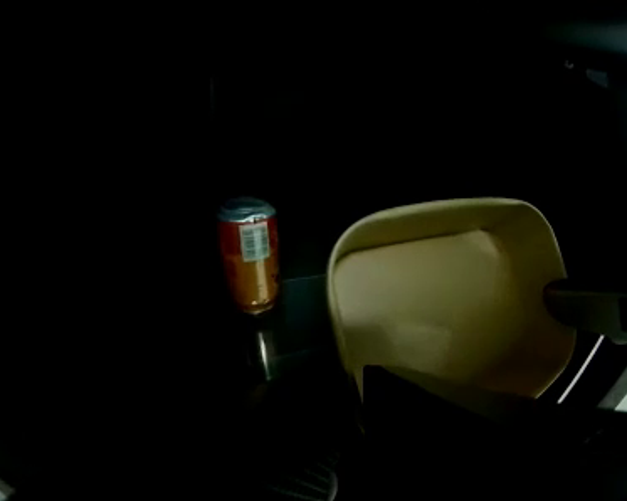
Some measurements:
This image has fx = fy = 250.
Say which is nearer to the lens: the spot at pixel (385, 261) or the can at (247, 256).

The spot at pixel (385, 261)

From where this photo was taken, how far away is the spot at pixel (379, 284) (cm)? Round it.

16 cm

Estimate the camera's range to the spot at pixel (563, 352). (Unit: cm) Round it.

12 cm

